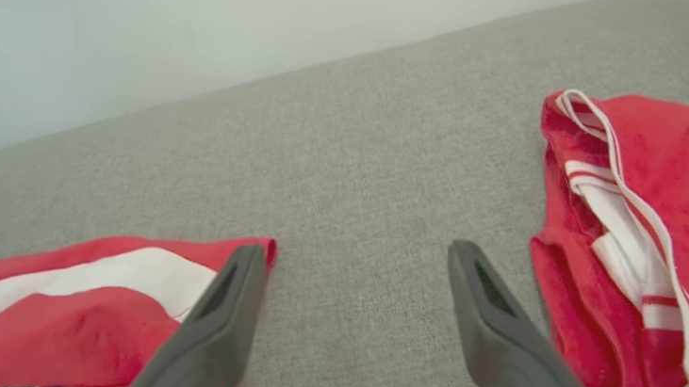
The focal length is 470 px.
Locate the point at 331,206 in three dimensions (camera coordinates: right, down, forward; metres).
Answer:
(-0.007, 0.007, 0.258)

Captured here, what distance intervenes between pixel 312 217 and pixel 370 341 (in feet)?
0.275

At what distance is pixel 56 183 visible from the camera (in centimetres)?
34.4

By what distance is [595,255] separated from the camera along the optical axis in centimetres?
18.5

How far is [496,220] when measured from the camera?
0.225 meters

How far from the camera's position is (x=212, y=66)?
0.573m

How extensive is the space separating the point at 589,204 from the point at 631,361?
0.218 feet

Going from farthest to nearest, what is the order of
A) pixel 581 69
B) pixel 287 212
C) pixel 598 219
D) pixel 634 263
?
pixel 581 69, pixel 287 212, pixel 598 219, pixel 634 263

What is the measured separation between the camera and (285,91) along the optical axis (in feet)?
1.262

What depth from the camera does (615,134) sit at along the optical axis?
197 mm

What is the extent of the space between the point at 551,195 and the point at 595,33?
0.202 m

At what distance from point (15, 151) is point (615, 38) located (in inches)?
19.33

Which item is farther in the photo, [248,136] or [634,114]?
[248,136]

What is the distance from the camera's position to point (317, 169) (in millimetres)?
285

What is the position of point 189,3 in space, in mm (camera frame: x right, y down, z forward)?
(-165, -203, 529)

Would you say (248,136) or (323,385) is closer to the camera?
(323,385)

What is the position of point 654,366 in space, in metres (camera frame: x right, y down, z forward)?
(0.109, 0.061, 0.150)

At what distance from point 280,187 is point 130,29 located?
37.1 cm

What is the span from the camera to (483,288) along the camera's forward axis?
0.303 ft

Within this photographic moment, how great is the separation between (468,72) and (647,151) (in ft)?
0.531

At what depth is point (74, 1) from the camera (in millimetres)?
519

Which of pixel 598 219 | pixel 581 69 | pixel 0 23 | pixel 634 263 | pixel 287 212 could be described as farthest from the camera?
pixel 0 23

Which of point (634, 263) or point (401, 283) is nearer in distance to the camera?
point (634, 263)
